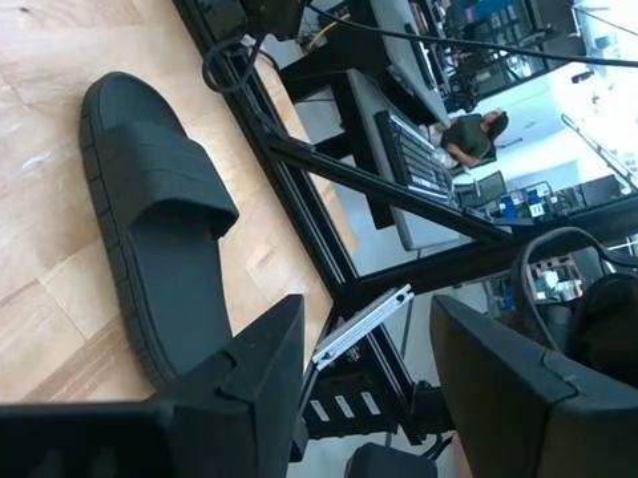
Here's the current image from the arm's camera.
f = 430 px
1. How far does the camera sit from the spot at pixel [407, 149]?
Around 0.845 m.
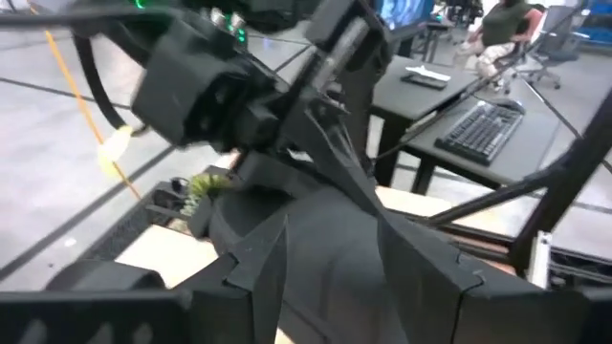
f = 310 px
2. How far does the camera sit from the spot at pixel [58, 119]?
Around 2.699 m.
